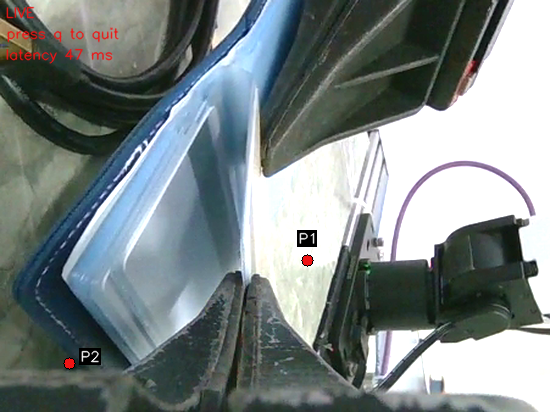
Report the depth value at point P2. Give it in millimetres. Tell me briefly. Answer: Its depth is about 151 mm.
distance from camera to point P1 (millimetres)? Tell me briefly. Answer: Roughly 375 mm from the viewpoint.
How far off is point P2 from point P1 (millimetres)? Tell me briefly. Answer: It's about 240 mm.
